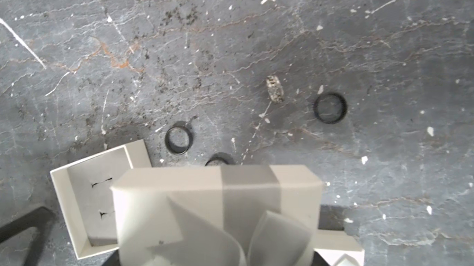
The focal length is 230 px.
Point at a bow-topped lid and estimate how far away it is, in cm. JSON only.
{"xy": [217, 225], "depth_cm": 7.6}
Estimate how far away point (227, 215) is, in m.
0.07
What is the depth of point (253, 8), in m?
0.19
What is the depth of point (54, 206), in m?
0.22
